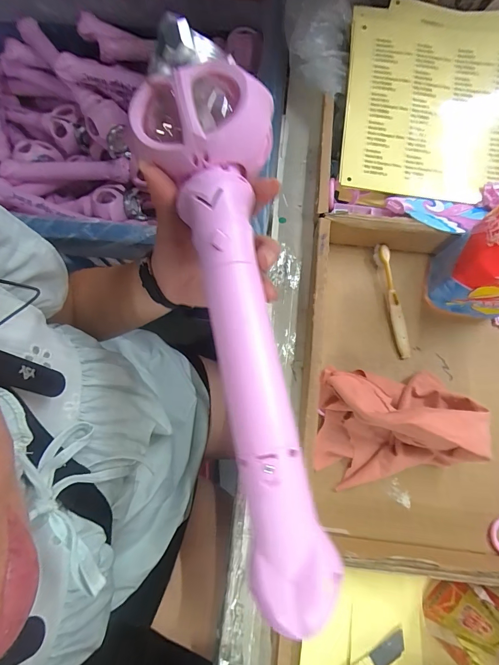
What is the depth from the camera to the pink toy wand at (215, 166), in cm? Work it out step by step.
Opposite edges: (187, 23), (278, 632)
Physical size across the line of sight ≈ 37.0 cm
Apparent size = √((278 - 187)² + (632 - 23)²) = 616 px
Focal length ≈ 350 px
Distance from the camera = focal length · physical size / apparent size = 350 · 37.0 / 616 = 21.0 cm
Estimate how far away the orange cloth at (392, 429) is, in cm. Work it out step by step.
Opposite edges: (315, 437), (491, 437)
Physical size across the line of sight ≈ 17.5 cm
Apparent size = 491 - 315 = 176 px
Distance from the camera = focal length · physical size / apparent size = 350 · 17.5 / 176 = 34.8 cm
